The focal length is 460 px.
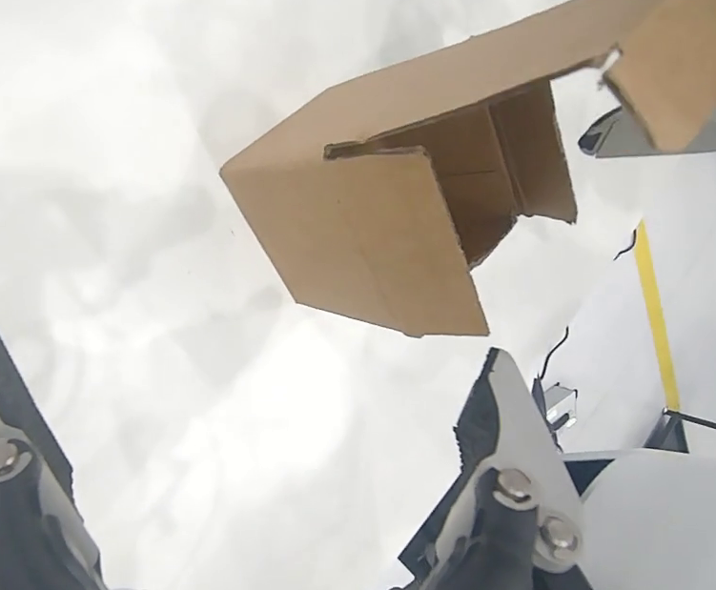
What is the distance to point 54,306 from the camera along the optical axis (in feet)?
0.539

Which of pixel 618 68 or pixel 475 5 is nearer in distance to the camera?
pixel 618 68

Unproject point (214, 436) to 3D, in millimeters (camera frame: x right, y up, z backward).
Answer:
(-73, -73, -223)

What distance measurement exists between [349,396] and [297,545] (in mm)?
101

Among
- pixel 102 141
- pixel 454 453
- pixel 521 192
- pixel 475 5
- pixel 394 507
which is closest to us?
pixel 102 141

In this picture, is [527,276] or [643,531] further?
[643,531]

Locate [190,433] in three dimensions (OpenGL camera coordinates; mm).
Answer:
(-83, -69, -213)

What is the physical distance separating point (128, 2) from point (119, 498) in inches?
8.47

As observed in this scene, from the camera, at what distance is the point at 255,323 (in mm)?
230

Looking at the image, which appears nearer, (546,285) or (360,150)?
(360,150)

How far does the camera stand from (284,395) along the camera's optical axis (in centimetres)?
24.9

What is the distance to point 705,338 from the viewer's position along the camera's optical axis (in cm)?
246.2

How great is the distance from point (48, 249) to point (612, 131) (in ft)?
0.686

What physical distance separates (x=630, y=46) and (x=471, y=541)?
0.307ft

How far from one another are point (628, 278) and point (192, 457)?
77.95 inches

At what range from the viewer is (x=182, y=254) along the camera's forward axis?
0.199 metres

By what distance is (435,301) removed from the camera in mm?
160

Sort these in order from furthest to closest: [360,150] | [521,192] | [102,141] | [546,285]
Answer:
[546,285] → [521,192] → [102,141] → [360,150]

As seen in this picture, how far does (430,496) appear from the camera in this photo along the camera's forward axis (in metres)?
0.355

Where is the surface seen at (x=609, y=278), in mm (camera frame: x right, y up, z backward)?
(872, 52, -1788)

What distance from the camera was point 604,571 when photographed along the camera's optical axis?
0.431m

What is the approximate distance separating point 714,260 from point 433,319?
8.967 ft

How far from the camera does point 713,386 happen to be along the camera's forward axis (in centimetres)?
266.2
